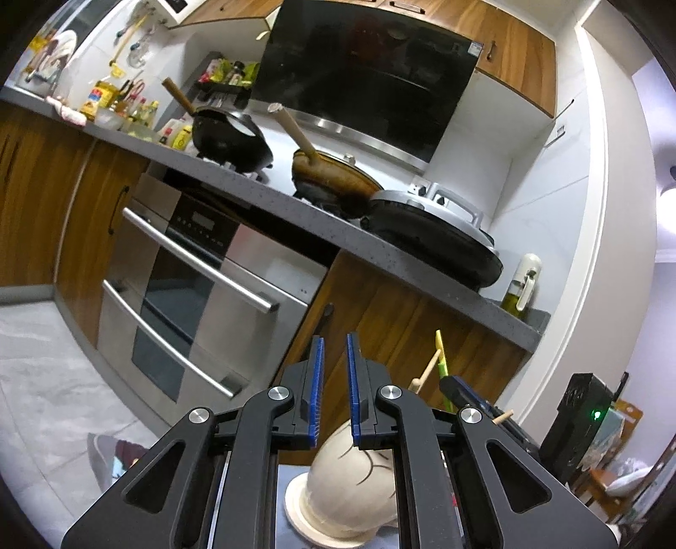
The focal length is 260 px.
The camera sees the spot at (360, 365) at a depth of 10 centimeters.
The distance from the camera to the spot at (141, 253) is 52 centimeters.
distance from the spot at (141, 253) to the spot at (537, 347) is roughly 92 centimeters
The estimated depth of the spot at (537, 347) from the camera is 38 centimeters.
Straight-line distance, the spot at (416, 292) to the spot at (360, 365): 38 centimeters.
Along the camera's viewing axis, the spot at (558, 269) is 41 centimeters out.
